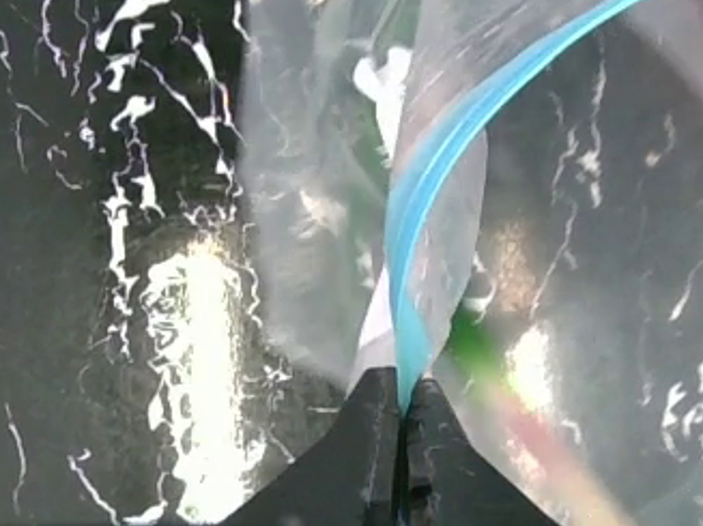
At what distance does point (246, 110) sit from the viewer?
40.0cm

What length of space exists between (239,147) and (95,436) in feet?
0.509

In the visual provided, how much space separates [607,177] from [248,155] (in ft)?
0.565

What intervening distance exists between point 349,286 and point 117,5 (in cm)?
16.9

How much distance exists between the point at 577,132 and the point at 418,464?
0.324 m

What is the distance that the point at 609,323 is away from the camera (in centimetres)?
40.3

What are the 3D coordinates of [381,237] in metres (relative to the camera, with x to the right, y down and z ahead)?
(0.015, -0.012, 0.397)

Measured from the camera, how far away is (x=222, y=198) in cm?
40.3

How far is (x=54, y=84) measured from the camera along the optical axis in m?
0.402

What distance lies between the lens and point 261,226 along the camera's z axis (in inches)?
15.88

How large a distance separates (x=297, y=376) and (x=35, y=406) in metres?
0.126

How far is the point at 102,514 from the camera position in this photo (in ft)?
1.352

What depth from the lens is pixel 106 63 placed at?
40.1cm

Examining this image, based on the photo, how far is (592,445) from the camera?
1.337 ft

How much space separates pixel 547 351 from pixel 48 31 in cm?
27.9

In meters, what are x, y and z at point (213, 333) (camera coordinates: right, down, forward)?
(-0.065, 0.034, 0.406)

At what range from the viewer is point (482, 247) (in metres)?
0.402

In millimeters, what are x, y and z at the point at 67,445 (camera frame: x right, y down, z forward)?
(-135, 88, 411)
